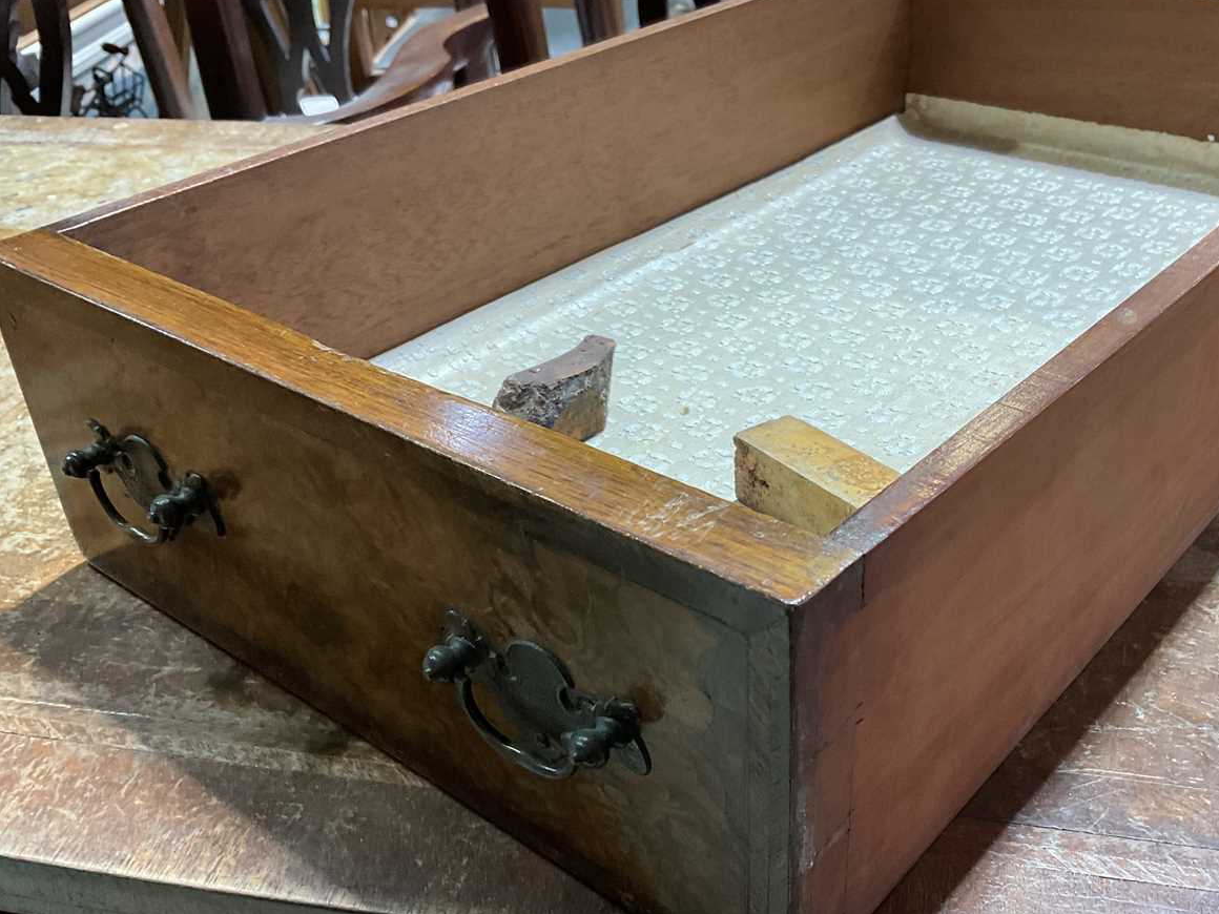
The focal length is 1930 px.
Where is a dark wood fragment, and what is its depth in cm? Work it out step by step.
Pixel: (564, 389)
Edge pixels: (502, 411), (613, 369)
Apparent span = √((613 − 502)² + (411 − 369)²) = 119 px
True span ≈ 4.4 cm
Distance from the camera = focal length × true span / apparent span = 1930 × 4.4 / 119 = 71.4 cm
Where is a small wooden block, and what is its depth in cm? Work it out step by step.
Pixel: (804, 474)
Edge pixels: (736, 457), (880, 492)
Apparent span = √((880 − 736)² + (492 − 457)²) = 148 px
True span ≈ 4.9 cm
Distance from the camera = focal length × true span / apparent span = 1930 × 4.9 / 148 = 63.9 cm
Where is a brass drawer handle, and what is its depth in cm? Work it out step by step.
Pixel: (536, 706)
Edge pixels: (435, 646), (647, 772)
Apparent span = √((647 − 435)² + (772 − 646)²) = 247 px
True span ≈ 6.9 cm
Distance from the camera = focal length × true span / apparent span = 1930 × 6.9 / 247 = 53.9 cm
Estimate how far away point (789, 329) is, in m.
0.82
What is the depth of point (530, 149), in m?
0.82
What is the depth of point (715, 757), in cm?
50.0
